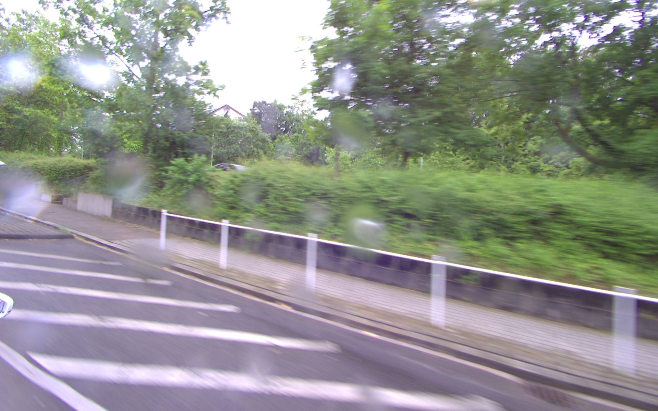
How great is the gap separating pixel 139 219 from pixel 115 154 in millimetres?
3508

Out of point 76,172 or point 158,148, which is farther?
point 76,172

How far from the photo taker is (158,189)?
1250cm

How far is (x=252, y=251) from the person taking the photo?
865 cm

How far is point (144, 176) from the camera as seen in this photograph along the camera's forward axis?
40.4ft

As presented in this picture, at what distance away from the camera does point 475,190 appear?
746 cm

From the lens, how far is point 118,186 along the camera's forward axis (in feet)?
45.5

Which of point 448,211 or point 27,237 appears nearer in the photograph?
point 448,211

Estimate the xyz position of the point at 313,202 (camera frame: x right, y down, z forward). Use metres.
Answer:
(-0.42, -0.30, 8.46)

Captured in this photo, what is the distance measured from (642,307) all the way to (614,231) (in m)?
1.47

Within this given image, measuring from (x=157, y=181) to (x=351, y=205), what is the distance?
27.5ft

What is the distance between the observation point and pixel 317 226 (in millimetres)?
8252

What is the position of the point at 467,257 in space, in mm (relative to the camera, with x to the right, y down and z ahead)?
(2685, 808, 6647)

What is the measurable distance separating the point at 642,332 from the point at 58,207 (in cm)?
1927

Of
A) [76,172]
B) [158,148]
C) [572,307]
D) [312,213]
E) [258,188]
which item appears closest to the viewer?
[572,307]

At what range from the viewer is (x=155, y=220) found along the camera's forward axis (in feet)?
36.3

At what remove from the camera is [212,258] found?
7.54 m

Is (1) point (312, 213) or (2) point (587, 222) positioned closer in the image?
(2) point (587, 222)

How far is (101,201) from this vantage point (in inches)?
517

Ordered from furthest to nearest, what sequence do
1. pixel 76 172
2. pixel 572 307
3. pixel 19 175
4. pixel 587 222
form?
pixel 19 175 > pixel 76 172 > pixel 587 222 > pixel 572 307

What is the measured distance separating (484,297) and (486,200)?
6.19 ft

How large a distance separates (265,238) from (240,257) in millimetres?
806

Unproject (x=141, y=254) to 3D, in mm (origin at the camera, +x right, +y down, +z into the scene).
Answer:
(-4111, 832, 7335)
